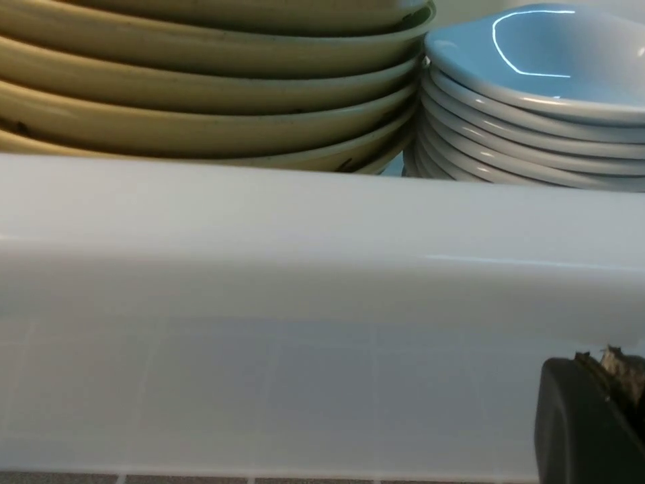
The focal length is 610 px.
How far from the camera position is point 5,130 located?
0.213 metres

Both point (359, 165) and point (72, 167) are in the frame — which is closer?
point (72, 167)

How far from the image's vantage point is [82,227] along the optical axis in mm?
125

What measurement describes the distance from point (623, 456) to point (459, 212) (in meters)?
0.061

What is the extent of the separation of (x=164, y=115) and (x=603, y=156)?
145 mm

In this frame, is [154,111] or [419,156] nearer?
[154,111]

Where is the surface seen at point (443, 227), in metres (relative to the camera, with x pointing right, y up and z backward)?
(0.026, 0.003, -0.127)

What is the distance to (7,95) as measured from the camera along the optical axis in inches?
7.89

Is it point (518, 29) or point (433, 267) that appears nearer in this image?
point (433, 267)

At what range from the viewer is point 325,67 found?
0.686ft

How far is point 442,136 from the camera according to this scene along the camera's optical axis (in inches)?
9.42

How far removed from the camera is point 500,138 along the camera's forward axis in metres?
0.219

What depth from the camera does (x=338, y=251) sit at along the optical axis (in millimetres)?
123

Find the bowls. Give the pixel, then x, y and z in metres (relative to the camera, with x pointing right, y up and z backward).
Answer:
(167,107), at (-0.049, 0.043, -0.198)

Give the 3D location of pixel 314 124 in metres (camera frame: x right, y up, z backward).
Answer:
(-0.003, 0.042, -0.215)

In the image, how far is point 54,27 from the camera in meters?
0.185

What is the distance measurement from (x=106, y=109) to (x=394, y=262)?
0.118 m
